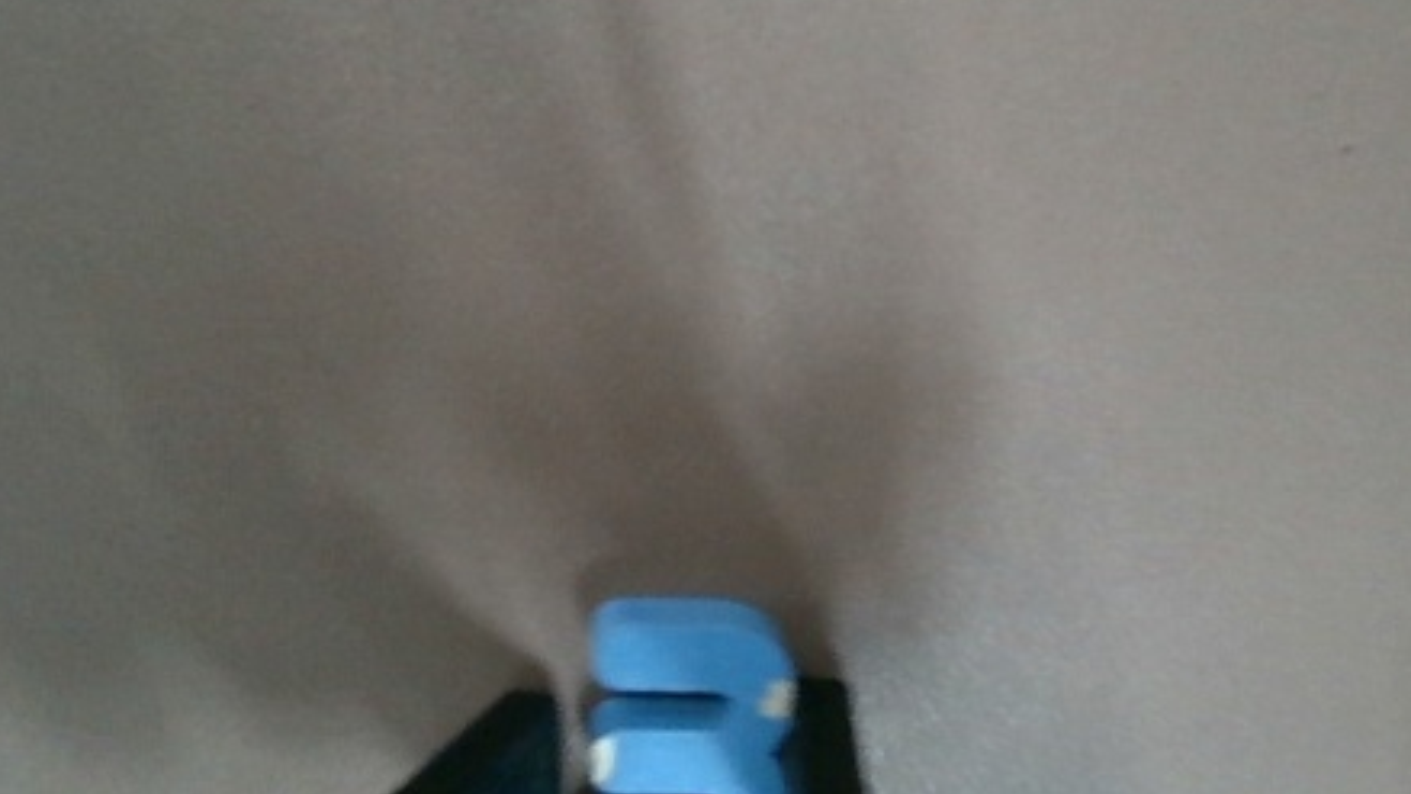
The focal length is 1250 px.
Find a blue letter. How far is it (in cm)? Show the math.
Position in the image: (695, 757)
Edges: (585, 744), (781, 751)
Span in the image = √((781 − 585)² + (751 − 744)²) = 196 px
Actual span ≈ 2.3 cm
Depth = focal length × actual span / span in the image = 1250 × 2.3 / 196 = 14.7 cm
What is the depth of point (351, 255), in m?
0.14
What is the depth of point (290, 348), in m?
0.14
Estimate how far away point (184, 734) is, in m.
0.15
